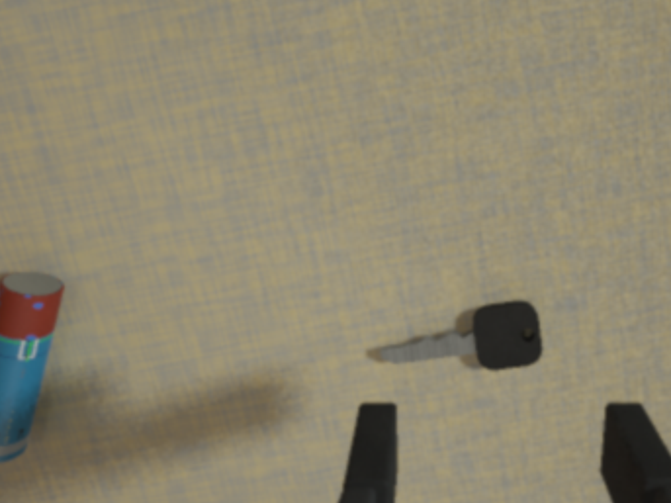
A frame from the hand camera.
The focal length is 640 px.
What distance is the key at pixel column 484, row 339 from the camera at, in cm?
17.2

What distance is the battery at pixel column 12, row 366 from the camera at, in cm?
18.3

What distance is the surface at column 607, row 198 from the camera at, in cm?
15.9

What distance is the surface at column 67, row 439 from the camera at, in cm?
20.4

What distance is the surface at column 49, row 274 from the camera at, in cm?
19.0

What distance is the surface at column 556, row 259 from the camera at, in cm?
16.6

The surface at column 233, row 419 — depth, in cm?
19.5

